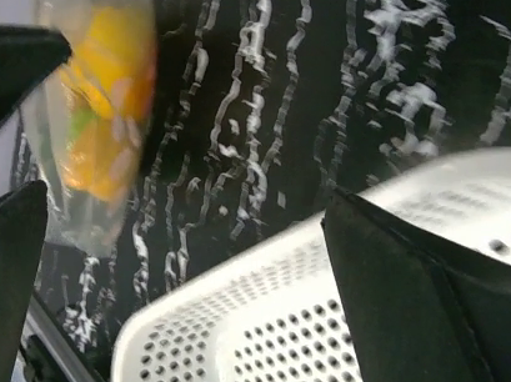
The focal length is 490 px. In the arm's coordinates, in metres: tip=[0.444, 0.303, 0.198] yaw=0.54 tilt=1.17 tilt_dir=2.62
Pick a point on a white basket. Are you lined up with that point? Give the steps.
White basket: at (246, 345)
Going straight down, the gripper lands at: (433, 178)
Error right in the picture: about -0.140 m
Error up in the picture: about -0.127 m
Picture right, in the arm's axes = (cos(yaw), sin(yaw)) = (cos(0.54), sin(0.54)) = (0.858, 0.514)
Picture up, in the arm's axes = (-sin(yaw), cos(yaw)) = (-0.514, 0.858)
Move = error right * picture right + error up * picture up = -0.140 * (0.858, 0.514) + (-0.127) * (-0.514, 0.858) = (-0.055, -0.181) m
Target = tip + move = (0.444, 0.303) + (-0.055, -0.181) = (0.389, 0.122) m
Length of the move = sqrt((-0.055)^2 + (-0.181)^2) = 0.189 m
Lined up (within 0.02 m)? 0.189 >= 0.02, so no
